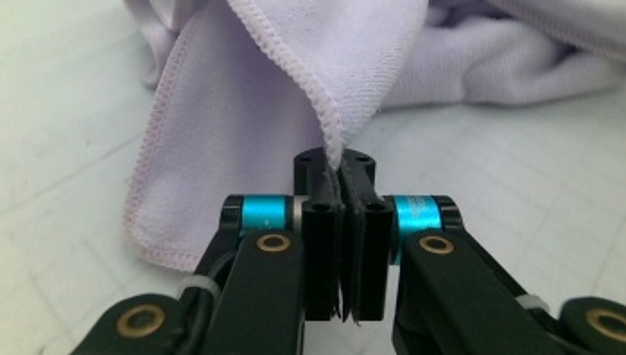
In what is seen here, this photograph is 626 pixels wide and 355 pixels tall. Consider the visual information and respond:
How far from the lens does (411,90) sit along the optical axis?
0.191m

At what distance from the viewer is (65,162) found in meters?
0.156

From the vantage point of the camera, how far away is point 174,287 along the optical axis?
0.117 m

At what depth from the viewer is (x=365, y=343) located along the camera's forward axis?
0.408ft

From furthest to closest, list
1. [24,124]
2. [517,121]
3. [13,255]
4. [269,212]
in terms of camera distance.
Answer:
[517,121]
[24,124]
[13,255]
[269,212]

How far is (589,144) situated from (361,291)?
0.170m

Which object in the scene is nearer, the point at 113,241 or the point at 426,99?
the point at 113,241

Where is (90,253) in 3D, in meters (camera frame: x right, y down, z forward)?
(-0.078, 0.027, 0.133)

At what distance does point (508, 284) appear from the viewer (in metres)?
0.069

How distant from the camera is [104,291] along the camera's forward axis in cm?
12.6

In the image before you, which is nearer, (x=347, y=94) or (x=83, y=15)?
(x=347, y=94)

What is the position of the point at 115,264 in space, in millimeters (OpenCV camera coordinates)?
(-68, 30, 131)

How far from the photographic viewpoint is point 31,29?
211 mm

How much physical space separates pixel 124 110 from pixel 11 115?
0.050 metres

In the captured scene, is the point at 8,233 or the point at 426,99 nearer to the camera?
the point at 8,233

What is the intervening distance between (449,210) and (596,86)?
190 mm

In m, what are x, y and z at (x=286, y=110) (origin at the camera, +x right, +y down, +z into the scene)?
(-0.009, -0.022, 0.127)

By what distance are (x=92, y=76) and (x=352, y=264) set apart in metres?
0.177

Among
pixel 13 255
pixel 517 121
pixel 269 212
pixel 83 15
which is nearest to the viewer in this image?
pixel 269 212

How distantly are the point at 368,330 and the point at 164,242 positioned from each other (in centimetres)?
7.0

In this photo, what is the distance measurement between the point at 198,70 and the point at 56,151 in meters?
0.086

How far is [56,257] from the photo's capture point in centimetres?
13.1

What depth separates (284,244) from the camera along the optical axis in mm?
71
